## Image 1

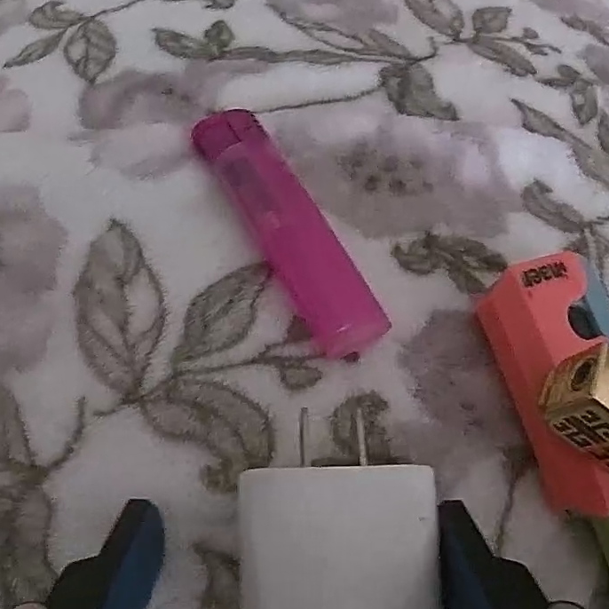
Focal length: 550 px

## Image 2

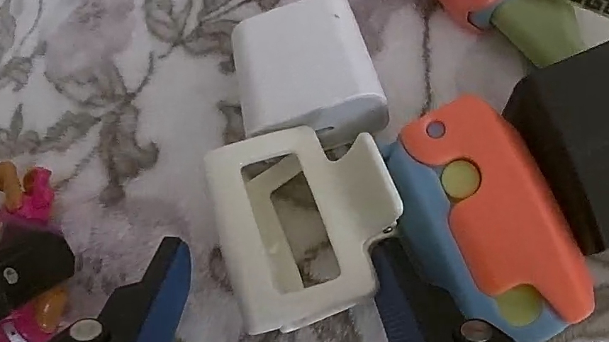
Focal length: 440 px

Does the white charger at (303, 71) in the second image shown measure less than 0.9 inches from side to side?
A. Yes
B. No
B. No
